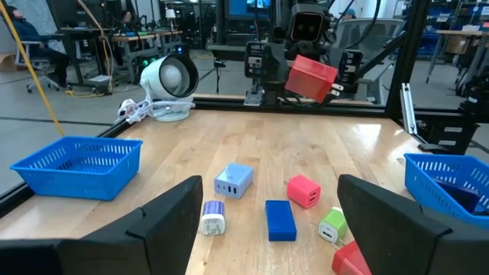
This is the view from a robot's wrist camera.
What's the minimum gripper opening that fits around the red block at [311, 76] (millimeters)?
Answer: ~58 millimeters
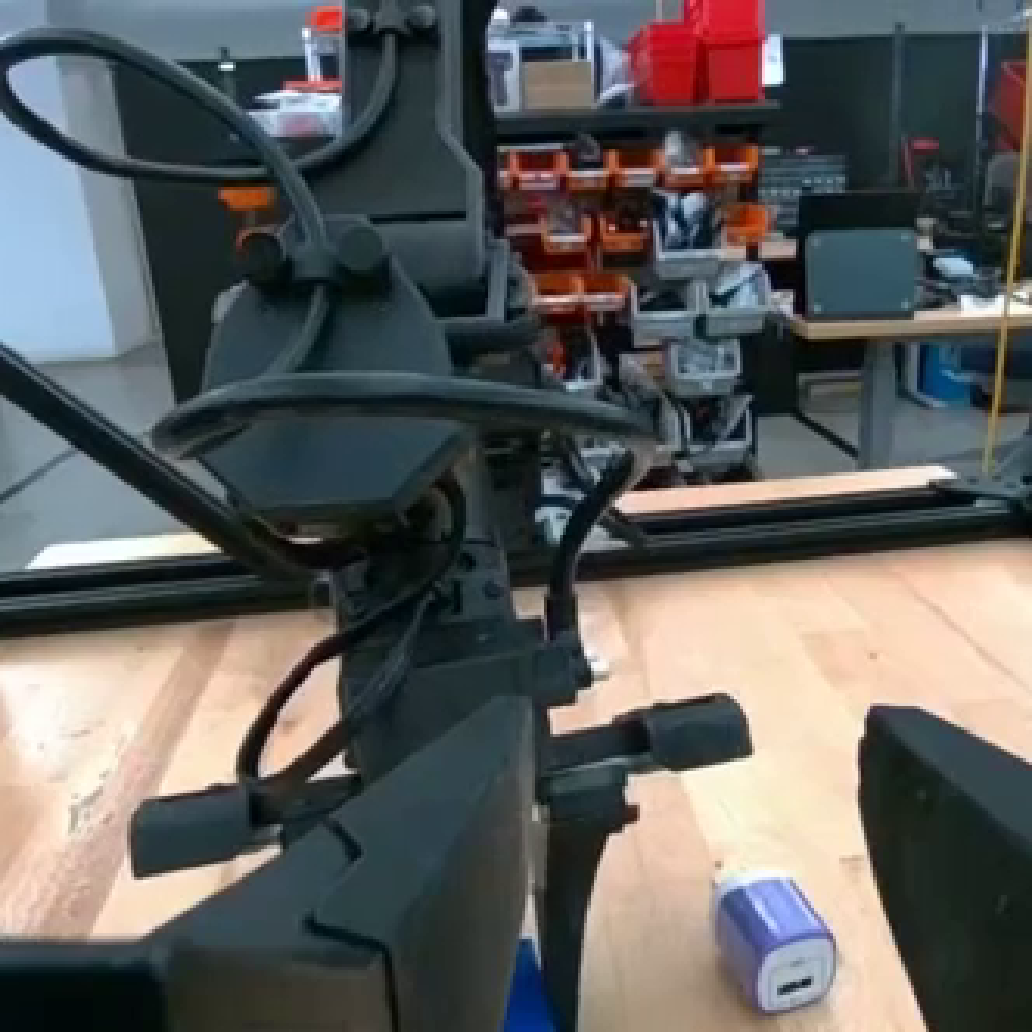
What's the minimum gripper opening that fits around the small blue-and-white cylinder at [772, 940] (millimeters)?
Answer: ~38 millimeters
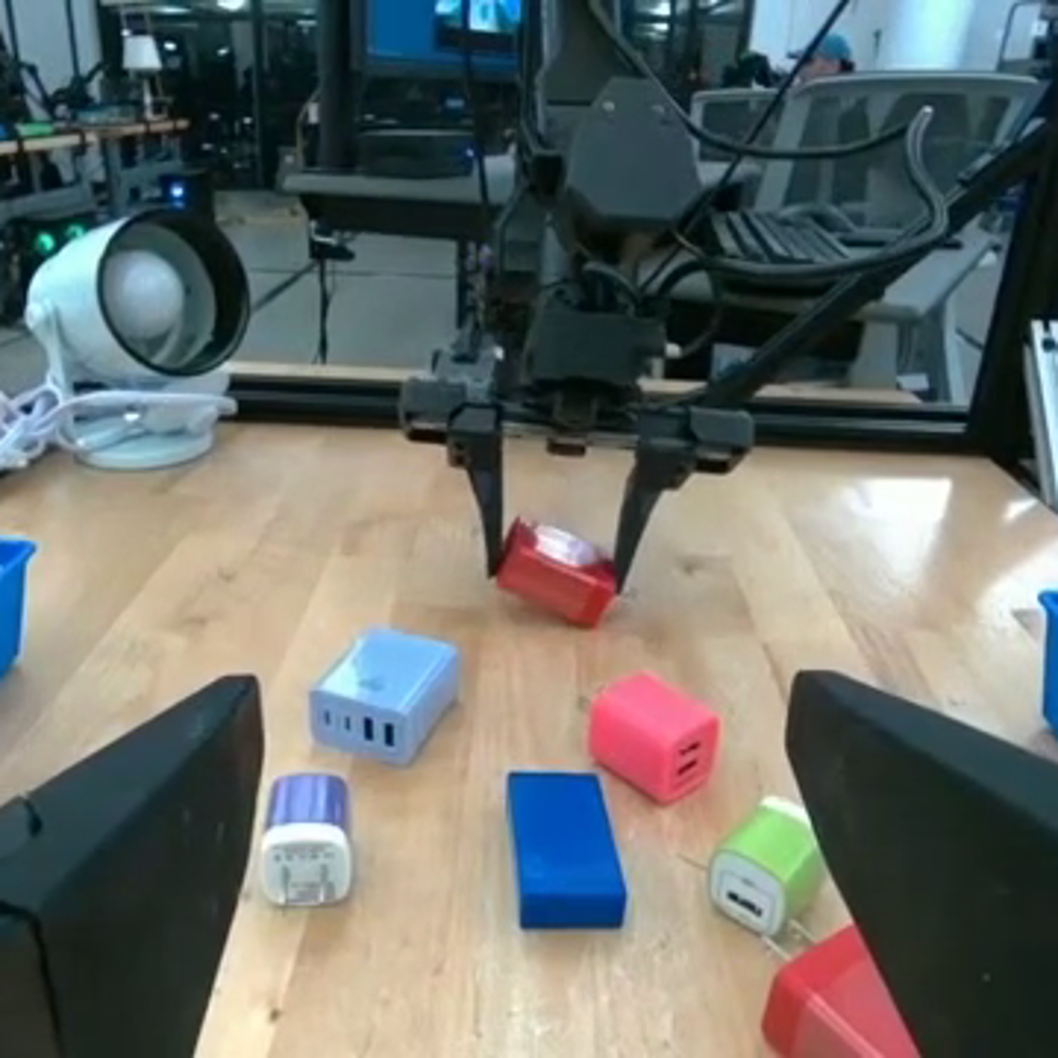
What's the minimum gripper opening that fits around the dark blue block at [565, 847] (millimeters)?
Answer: ~36 millimeters
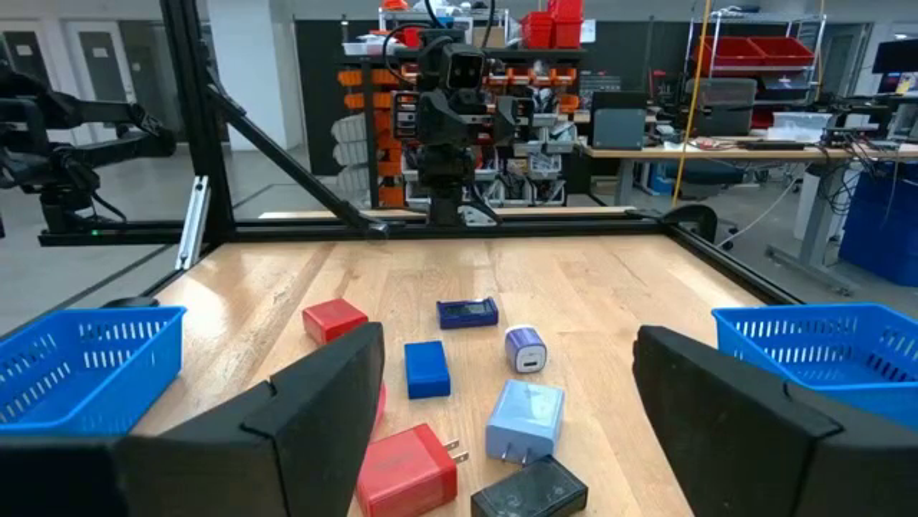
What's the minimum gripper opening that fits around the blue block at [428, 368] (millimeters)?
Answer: ~34 millimeters
